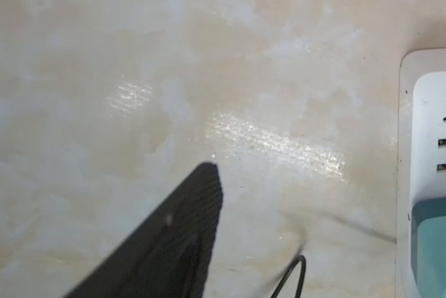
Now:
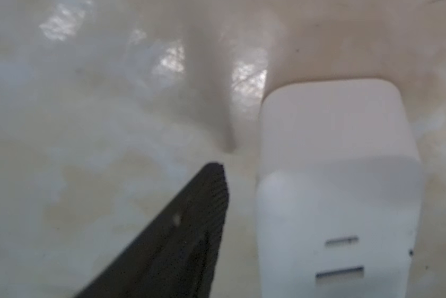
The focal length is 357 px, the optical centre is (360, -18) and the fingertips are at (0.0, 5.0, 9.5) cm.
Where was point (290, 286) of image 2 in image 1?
[426, 145]
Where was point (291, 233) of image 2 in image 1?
[427, 112]
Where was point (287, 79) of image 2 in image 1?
[413, 48]
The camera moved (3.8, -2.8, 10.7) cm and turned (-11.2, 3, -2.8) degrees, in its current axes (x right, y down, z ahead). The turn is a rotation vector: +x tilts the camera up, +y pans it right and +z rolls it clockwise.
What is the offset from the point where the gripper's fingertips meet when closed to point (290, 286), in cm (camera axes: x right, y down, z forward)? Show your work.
Same point in image 1: (426, 145)
Lens distortion: small
Without the rotation = (426, 145) rotated by (11.2, -3, 2.8) degrees = (397, 68)
Disparity in y = 68 - 286 = -218 px
Pixels from centre = 68 - (-18) = 86 px
Depth = (focal length * move down - pixels from centre * move ahead) / disparity = (357 * (-2.8) - 86 * 10.7) / (-218) = (-999.6 - 920.2) / (-218) = -1919.8 / (-218) = 8.8 cm
Right of the camera: about -1.7 cm
Down from the camera: about 7.0 cm
From the fingertips = (right, down, depth) - fingertips = (-1.7, 7.0, 8.8) - (0.0, 5.0, 9.5) = (-1.7, 2.0, -0.7) cm
Would the fingertips close on that exact spot? maybe
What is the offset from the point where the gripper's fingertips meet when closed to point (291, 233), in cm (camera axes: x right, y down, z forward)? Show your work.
Same point in image 1: (427, 112)
Lens distortion: small
Without the rotation = (427, 112) rotated by (11.2, -3, 2.8) degrees = (401, 39)
Disparity in y = 39 - 233 = -194 px
Pixels from centre = 39 - (-18) = 57 px
Depth = (focal length * move down - pixels from centre * move ahead) / disparity = (357 * (-2.8) - 57 * 10.7) / (-194) = (-999.6 - 609.9) / (-194) = -1609.5 / (-194) = 8.3 cm
Right of the camera: about -1.6 cm
Down from the camera: about 5.5 cm
From the fingertips = (right, down, depth) - fingertips = (-1.6, 5.5, 8.3) - (0.0, 5.0, 9.5) = (-1.6, 0.5, -1.2) cm
Would the fingertips close on that exact spot? yes
